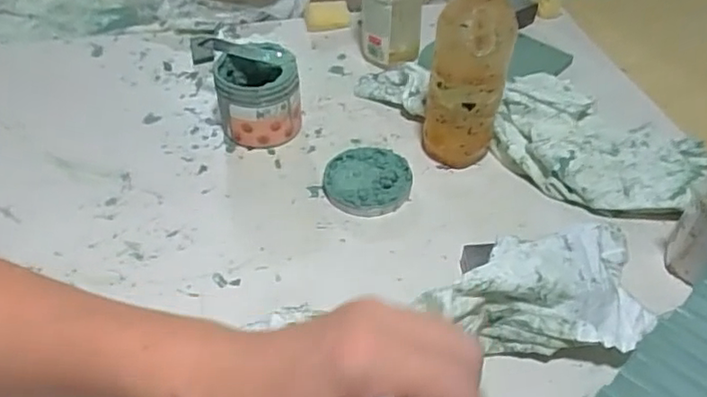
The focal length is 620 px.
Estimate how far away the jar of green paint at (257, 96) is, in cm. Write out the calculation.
Edge pixels: (257, 44), (257, 149)
Real size ≈ 10.7 cm
Size in the image = 149 − 44 = 105 px
Depth = focal length × real size / size in the image = 620 × 10.7 / 105 = 63.2 cm
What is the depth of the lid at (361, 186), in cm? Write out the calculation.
Edge pixels: (321, 182), (412, 182)
Real size ≈ 8.8 cm
Size in the image = 412 − 321 = 91 px
Depth = focal length × real size / size in the image = 620 × 8.8 / 91 = 60.0 cm
